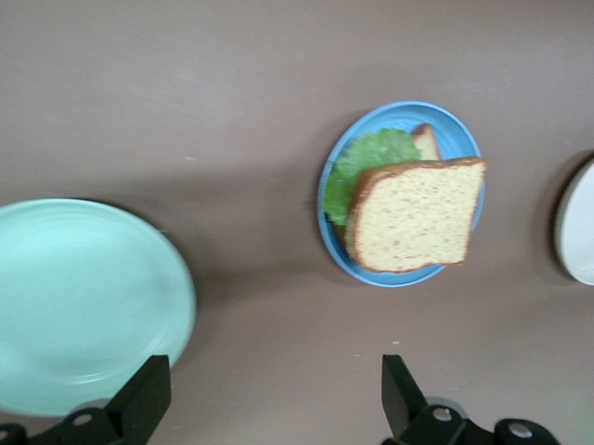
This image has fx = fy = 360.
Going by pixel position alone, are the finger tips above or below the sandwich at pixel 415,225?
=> below
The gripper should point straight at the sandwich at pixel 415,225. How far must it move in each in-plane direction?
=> right: 0.122m, up: 0.047m
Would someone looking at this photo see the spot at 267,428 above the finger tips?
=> no
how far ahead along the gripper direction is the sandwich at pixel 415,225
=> ~0.189m
